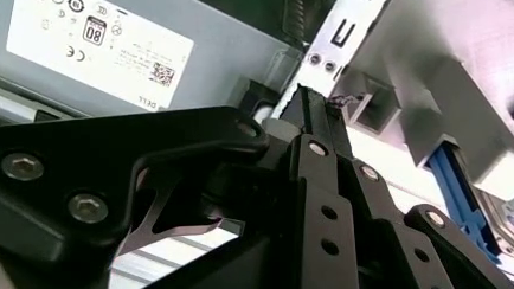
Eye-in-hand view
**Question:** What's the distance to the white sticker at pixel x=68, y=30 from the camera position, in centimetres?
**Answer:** 20.7 centimetres

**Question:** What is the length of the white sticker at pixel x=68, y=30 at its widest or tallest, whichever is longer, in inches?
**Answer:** 3.0 inches

